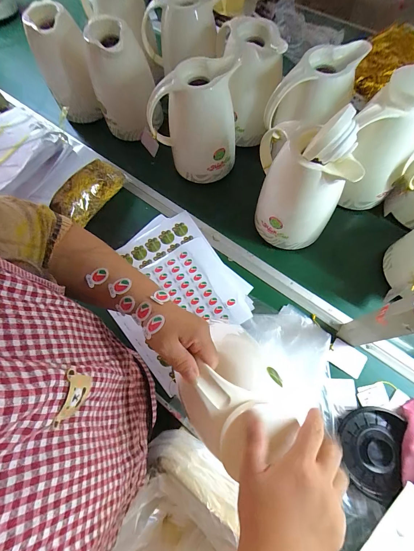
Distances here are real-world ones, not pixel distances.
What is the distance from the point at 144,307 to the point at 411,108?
548 mm

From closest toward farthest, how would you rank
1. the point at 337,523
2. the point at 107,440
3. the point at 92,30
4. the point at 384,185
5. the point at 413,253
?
the point at 337,523 → the point at 107,440 → the point at 413,253 → the point at 384,185 → the point at 92,30

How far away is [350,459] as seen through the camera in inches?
19.38

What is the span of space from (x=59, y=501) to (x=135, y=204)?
2.028ft

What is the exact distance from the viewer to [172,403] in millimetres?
549

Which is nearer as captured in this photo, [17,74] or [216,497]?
[216,497]

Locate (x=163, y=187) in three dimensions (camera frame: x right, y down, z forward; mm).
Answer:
(-127, -256, 793)

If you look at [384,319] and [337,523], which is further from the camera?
[384,319]

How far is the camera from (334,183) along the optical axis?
45.2 cm

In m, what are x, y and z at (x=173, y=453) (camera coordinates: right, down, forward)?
(-0.052, 0.277, 0.425)

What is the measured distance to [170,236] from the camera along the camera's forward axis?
667 mm

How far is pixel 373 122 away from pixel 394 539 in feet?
2.239

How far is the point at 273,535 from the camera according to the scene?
21.8 centimetres

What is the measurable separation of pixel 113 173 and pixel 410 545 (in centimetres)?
90.1

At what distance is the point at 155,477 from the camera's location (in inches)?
16.01

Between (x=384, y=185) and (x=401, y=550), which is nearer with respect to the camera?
(x=401, y=550)

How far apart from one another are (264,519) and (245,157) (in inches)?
28.98

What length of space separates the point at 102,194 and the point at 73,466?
0.595 metres

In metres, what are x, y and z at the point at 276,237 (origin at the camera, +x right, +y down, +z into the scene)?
(0.153, -0.085, 0.607)

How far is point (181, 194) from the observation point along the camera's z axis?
0.790 meters

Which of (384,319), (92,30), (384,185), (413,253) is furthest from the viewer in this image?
(92,30)

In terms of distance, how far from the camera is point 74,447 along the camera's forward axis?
0.239m

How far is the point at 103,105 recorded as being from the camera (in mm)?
710
